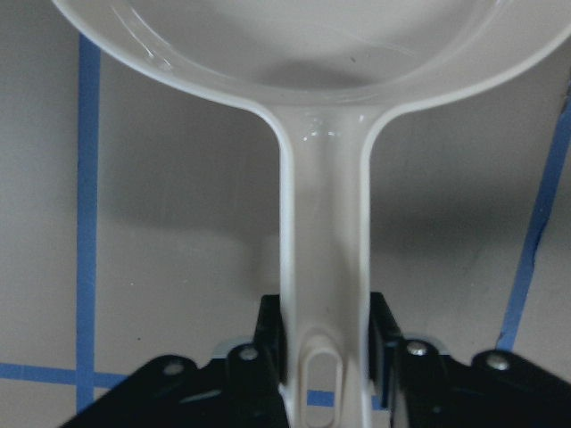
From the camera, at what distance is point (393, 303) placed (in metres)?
0.233

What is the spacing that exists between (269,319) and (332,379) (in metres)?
0.127

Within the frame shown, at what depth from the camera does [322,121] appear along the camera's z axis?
0.149 m

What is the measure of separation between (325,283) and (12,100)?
0.174 metres

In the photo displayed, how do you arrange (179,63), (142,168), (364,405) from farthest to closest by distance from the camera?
(142,168), (179,63), (364,405)

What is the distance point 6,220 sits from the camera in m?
0.212

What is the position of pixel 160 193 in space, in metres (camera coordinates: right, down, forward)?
(-0.068, -0.010, 0.213)

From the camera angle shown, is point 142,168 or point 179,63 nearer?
point 179,63

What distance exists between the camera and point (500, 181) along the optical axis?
0.721 feet

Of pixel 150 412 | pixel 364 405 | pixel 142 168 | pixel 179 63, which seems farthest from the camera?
pixel 142 168

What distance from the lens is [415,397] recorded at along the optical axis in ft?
0.291

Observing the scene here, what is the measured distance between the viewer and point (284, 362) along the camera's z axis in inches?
5.17

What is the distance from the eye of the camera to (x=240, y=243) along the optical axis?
22.1 cm

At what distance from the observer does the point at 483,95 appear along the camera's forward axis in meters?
0.211

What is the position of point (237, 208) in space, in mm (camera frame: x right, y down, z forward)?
(-28, -2, 216)

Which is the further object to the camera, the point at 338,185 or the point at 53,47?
the point at 53,47

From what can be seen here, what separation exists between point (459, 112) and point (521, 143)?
1.48 inches

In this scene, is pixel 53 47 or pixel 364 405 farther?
pixel 53 47

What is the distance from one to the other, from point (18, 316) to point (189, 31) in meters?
0.176

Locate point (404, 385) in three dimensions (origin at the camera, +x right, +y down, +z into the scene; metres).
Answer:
(0.025, 0.039, 0.093)

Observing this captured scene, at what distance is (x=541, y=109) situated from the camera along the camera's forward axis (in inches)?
8.34

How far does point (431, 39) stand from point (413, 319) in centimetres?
14.7

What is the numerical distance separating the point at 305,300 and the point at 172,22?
130 millimetres
